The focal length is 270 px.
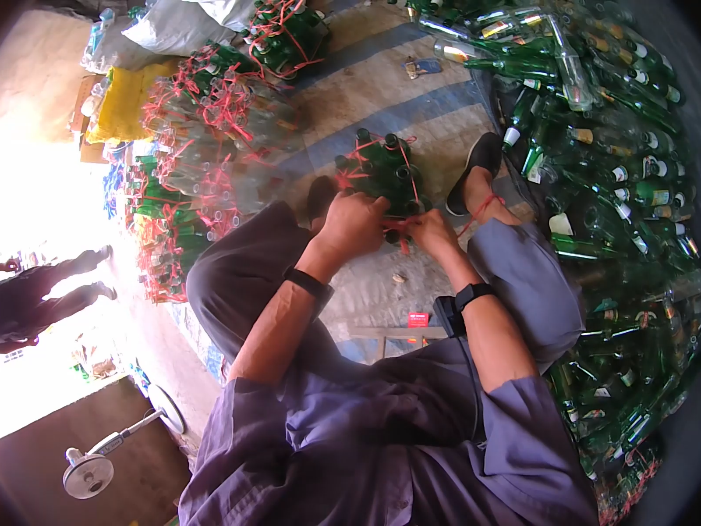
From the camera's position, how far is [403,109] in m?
0.68

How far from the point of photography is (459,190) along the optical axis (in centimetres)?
65.0

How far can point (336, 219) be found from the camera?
16.20 inches

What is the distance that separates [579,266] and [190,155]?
125.9 centimetres

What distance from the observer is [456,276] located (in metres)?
0.39

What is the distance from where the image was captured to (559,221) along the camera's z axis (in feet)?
1.88

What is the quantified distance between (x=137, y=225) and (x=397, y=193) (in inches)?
51.61

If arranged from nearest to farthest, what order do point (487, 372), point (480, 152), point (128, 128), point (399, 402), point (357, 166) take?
point (487, 372)
point (399, 402)
point (357, 166)
point (480, 152)
point (128, 128)

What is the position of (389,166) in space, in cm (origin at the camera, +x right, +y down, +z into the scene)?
(8.5, -21.2, 56.3)

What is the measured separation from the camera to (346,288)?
812mm

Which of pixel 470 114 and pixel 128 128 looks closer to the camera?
pixel 470 114

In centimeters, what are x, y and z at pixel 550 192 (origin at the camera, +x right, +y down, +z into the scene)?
(53.7, -19.0, 56.0)

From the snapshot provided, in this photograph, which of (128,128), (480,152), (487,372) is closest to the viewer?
(487,372)

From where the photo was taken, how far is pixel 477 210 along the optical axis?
550 millimetres

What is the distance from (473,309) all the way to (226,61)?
38.77 inches

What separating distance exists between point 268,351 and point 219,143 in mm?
791

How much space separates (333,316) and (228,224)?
1.377ft

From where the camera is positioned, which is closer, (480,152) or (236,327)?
(236,327)

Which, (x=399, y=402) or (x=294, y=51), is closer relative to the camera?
(x=399, y=402)

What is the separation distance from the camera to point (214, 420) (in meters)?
0.25

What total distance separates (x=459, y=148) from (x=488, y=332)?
1.837 ft

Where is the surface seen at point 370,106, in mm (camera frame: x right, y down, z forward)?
(59, -475, 721)

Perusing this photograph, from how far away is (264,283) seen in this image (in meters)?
0.41
